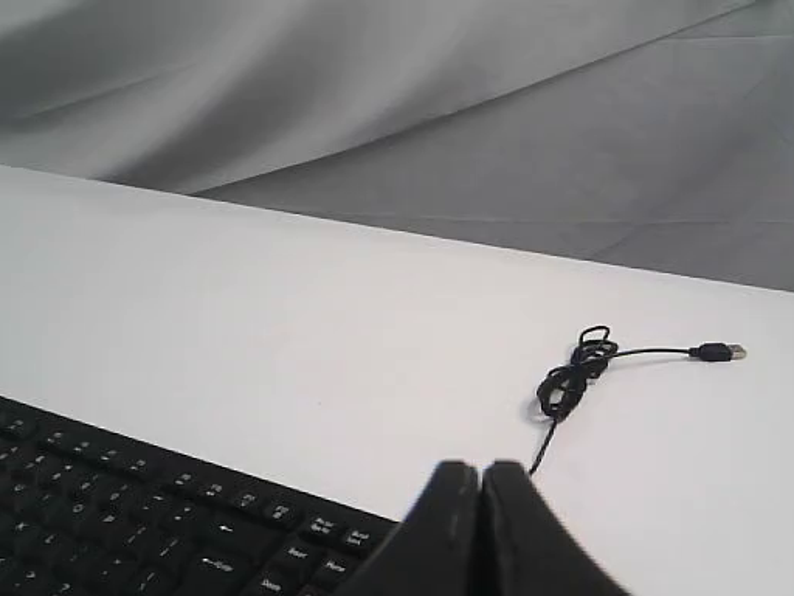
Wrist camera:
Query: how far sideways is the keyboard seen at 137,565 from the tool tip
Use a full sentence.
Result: The TCP must translate sideways to align with the keyboard seen at 137,565, by 14.4 centimetres left.
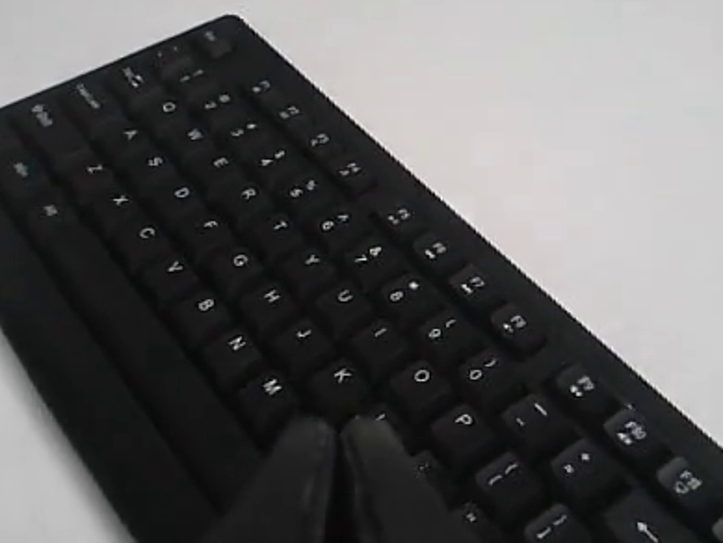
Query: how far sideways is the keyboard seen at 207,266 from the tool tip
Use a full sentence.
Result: The TCP must translate sideways to align with the keyboard seen at 207,266, by 3.8 centimetres left.
